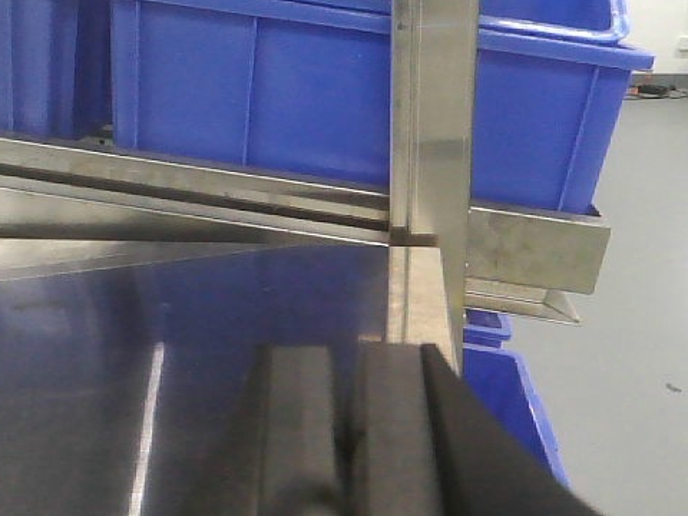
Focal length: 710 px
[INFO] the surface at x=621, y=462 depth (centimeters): 144.7
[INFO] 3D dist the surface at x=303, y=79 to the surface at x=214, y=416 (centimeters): 33.3
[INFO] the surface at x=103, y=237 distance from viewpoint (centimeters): 59.4
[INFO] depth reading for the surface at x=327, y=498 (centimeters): 8.6
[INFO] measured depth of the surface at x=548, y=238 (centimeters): 61.5
